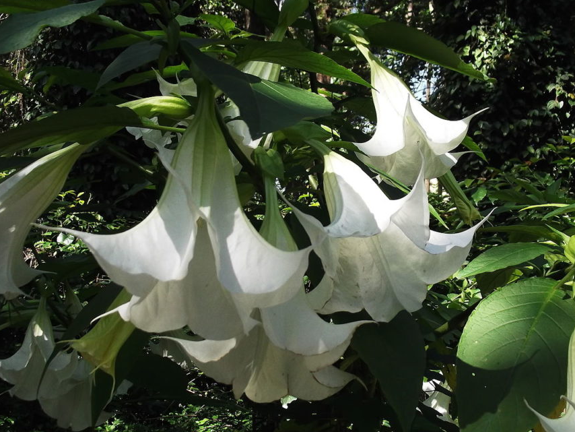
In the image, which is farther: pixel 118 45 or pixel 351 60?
pixel 351 60

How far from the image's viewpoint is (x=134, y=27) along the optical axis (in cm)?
381

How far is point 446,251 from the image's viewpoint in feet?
1.55

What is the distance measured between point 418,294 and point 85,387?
0.54m

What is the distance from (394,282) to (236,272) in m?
0.21

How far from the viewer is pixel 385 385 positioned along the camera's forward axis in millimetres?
475

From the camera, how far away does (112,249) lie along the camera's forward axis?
330 mm

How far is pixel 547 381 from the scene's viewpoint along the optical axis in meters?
0.49

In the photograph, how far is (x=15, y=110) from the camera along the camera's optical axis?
5136 millimetres

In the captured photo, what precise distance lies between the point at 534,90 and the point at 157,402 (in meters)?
4.61

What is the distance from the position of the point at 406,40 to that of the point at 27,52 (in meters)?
5.53

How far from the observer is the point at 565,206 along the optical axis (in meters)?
0.67

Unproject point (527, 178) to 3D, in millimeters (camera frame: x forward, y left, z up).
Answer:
(3255, -1394, 216)

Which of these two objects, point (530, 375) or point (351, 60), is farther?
point (351, 60)

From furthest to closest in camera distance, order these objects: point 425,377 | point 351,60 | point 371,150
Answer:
point 425,377 → point 351,60 → point 371,150

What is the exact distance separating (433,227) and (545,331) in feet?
3.71

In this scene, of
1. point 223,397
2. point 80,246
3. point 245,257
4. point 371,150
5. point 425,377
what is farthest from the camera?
point 80,246

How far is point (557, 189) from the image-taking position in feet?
4.15

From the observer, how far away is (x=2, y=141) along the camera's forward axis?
424 millimetres

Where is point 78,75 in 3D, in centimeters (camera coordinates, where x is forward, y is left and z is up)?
(71, 27, 19)

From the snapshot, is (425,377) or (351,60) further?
(425,377)

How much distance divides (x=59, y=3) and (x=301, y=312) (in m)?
0.35

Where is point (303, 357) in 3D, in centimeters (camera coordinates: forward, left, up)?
(45, -1, -11)
